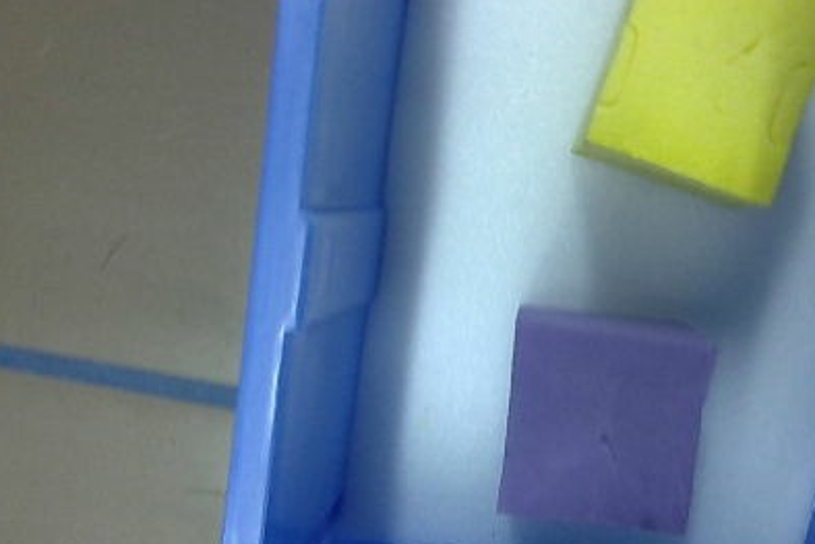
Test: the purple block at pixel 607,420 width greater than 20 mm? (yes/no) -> Yes.
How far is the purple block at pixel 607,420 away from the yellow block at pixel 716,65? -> 107 mm.
